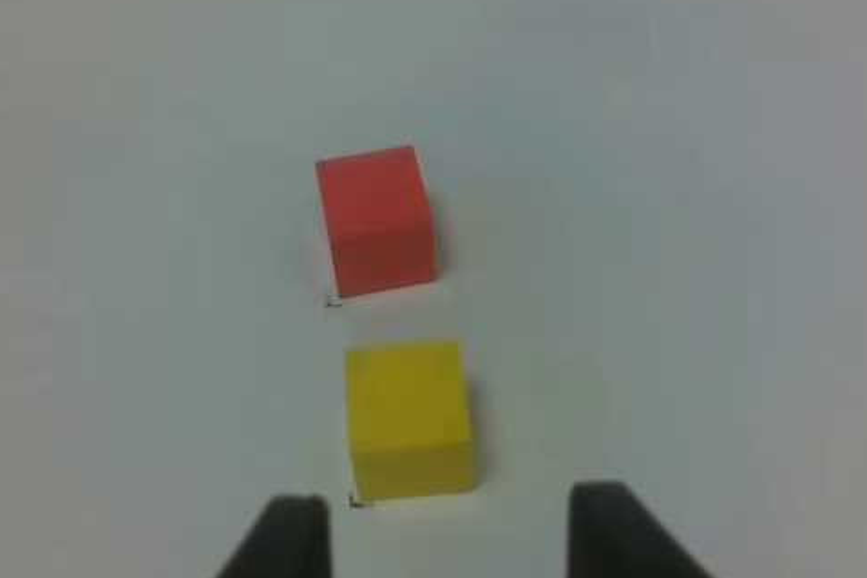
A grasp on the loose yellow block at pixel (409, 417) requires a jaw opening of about 4.0 centimetres.
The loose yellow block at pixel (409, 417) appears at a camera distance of 35.9 centimetres.
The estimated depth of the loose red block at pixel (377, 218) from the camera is 41.3 centimetres.
